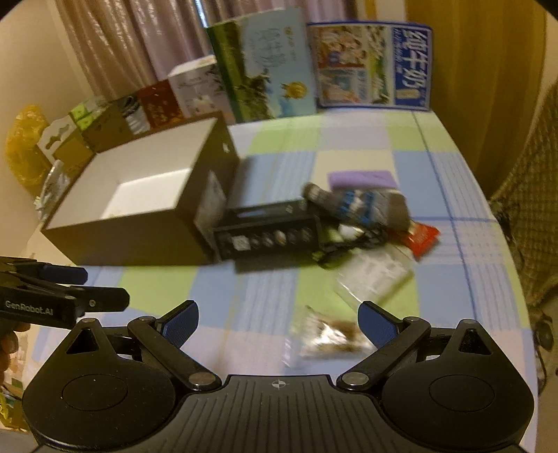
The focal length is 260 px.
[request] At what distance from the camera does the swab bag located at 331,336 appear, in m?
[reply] 0.243 metres
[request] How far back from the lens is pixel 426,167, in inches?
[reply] 15.6 inches
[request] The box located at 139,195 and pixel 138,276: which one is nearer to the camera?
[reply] pixel 138,276
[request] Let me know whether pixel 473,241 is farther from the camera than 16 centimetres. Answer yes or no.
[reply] yes
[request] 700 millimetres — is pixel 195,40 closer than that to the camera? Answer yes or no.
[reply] no
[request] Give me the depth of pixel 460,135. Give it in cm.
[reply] 62.8 centimetres
